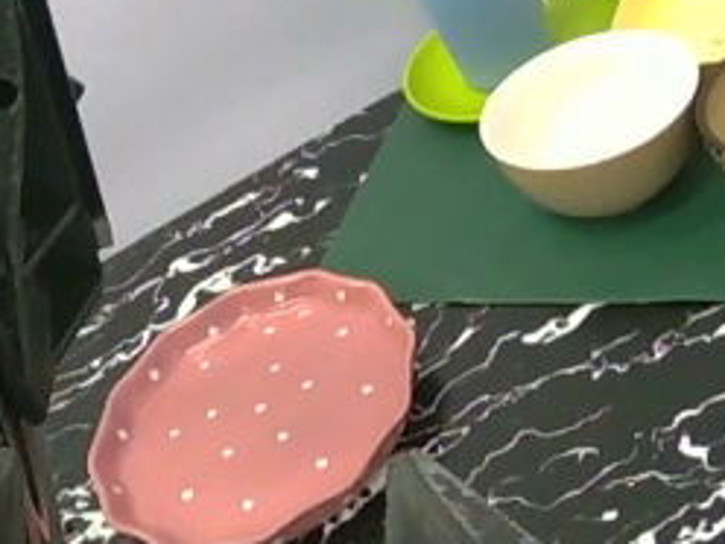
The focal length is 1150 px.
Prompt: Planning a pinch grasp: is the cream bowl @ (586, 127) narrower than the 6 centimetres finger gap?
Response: Nope

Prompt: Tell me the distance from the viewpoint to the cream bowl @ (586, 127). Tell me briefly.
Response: The distance between the lens and the cream bowl @ (586, 127) is 64.0 centimetres.

